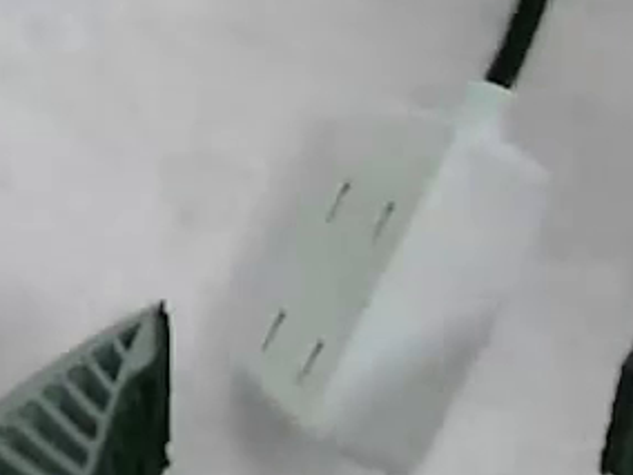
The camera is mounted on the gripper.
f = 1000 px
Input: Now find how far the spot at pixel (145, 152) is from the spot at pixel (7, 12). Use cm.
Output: 3.5 centimeters
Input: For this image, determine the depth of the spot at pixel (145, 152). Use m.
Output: 0.167 meters
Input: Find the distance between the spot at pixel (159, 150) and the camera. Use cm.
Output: 16.6 centimeters
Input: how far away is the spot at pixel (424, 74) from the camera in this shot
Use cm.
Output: 16.2 centimeters
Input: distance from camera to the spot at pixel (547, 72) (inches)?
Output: 6.3 inches
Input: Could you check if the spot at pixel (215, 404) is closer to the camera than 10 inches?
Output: yes
